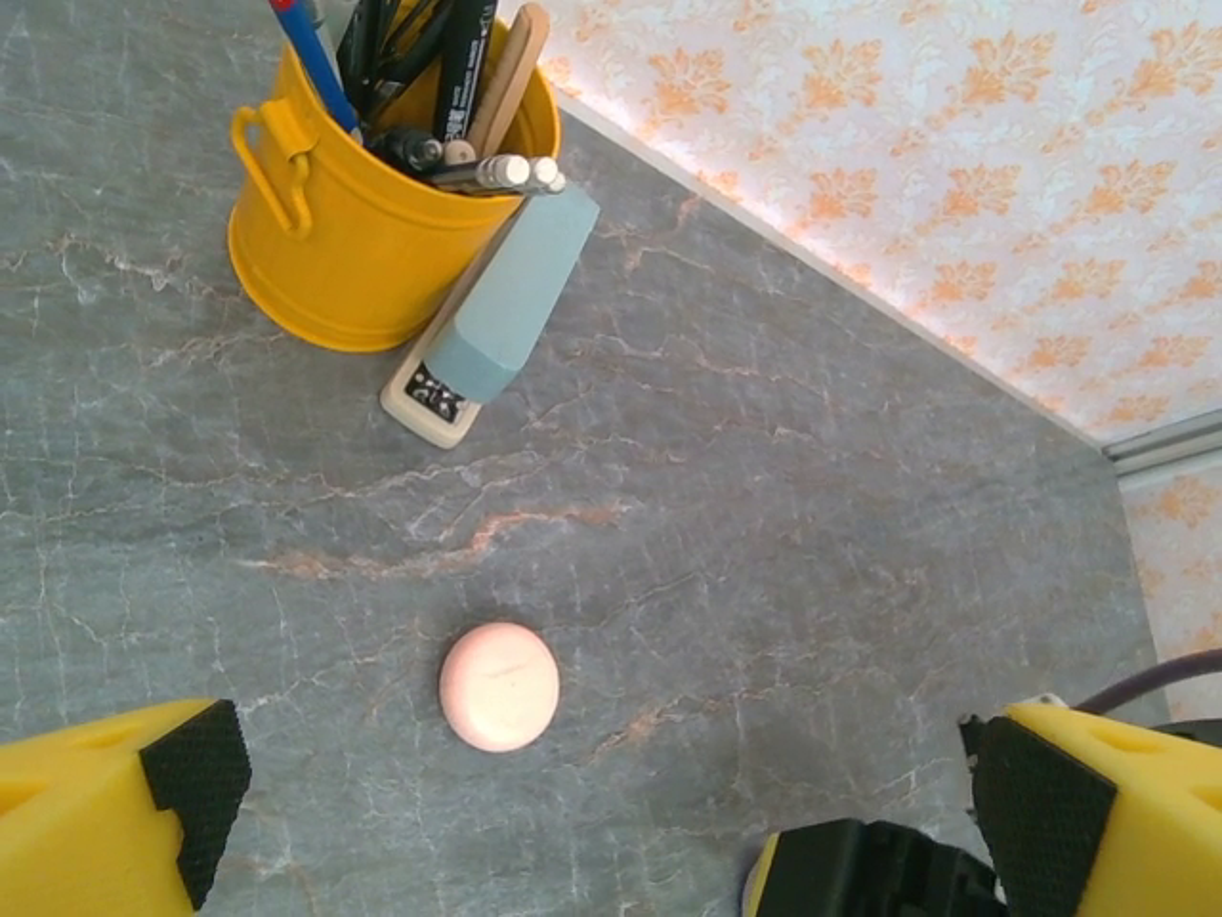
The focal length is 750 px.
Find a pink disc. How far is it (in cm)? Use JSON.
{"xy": [499, 673], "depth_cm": 29.2}
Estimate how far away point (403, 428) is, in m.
0.33
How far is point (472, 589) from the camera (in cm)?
32.0
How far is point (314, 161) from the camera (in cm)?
23.1
